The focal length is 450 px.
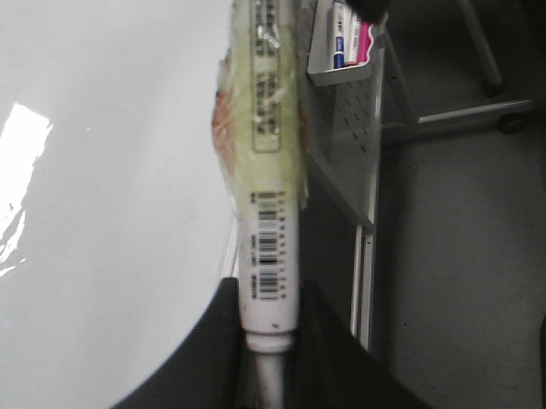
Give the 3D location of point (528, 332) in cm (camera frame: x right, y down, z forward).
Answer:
(53.2, 26.4, 96.8)

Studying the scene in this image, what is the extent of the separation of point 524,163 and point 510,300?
35.0 cm

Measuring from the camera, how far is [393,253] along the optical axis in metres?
1.166

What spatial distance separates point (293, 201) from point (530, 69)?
1367 mm

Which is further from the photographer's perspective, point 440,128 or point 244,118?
point 440,128

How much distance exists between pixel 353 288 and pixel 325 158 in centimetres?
23.6

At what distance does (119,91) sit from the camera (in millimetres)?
375

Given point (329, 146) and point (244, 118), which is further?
point (329, 146)

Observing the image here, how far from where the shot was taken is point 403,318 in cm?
108.4

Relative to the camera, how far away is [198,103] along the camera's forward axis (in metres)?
0.388

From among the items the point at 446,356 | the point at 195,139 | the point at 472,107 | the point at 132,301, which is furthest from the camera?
the point at 472,107

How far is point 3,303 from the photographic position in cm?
29.3

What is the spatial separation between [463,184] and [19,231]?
1.088 meters

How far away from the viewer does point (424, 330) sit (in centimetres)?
105.4

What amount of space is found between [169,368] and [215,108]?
0.178 feet

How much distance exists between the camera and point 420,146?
50.04 inches

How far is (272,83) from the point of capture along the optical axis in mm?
91

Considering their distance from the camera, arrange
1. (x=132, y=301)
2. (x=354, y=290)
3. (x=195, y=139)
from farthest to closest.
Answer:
(x=354, y=290) → (x=195, y=139) → (x=132, y=301)

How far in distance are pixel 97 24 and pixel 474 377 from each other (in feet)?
3.153

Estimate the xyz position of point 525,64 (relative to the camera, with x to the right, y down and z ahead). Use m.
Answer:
(0.685, -0.380, 1.231)

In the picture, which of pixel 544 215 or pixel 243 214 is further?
pixel 544 215

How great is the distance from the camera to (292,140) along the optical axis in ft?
0.304

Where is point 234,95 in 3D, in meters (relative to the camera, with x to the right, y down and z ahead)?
(-0.008, -0.023, 0.093)
